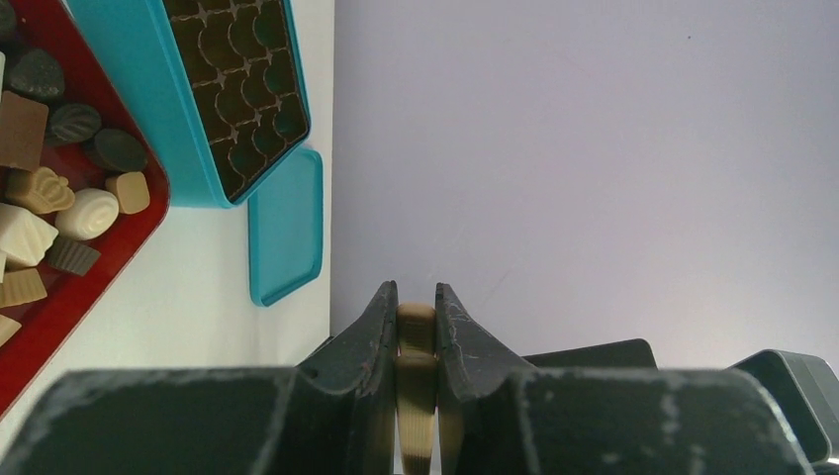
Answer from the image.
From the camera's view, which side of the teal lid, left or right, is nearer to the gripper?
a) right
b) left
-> a
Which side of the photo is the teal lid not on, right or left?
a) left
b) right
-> b
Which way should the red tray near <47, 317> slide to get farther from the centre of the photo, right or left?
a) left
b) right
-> a
